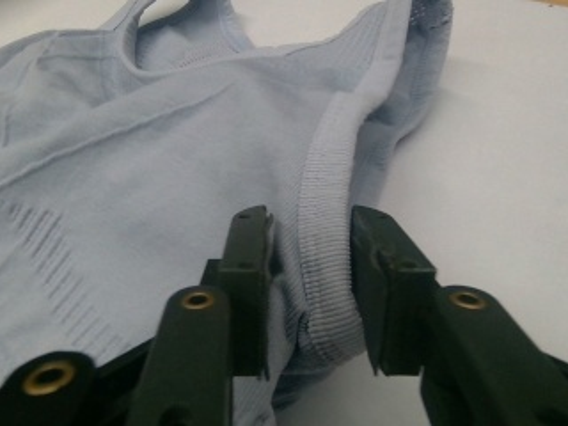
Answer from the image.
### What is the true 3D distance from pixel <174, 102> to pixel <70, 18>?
0.219 m

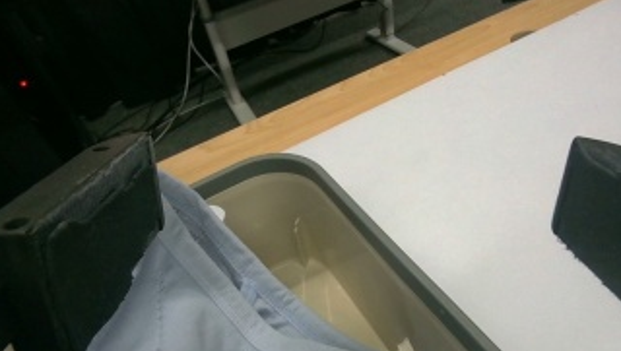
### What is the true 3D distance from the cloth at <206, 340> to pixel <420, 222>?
0.163 m

